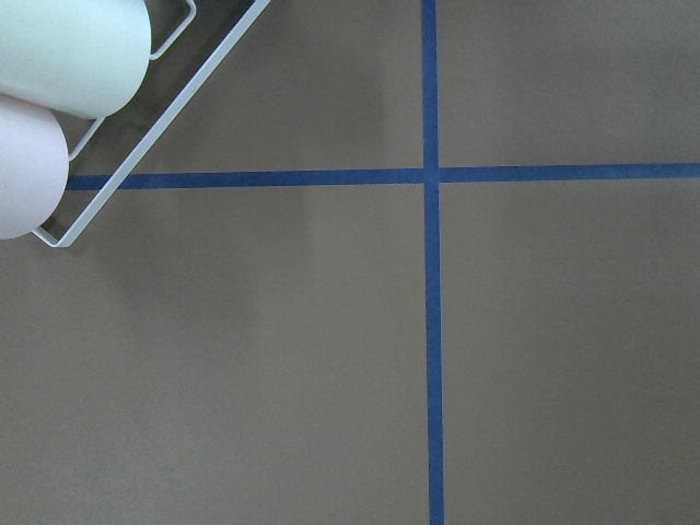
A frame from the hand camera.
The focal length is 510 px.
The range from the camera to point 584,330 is 34.0 cm.
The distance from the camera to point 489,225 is 33.9 cm.
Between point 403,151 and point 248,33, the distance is 12.8 cm.
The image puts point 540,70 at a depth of 33.6 cm.
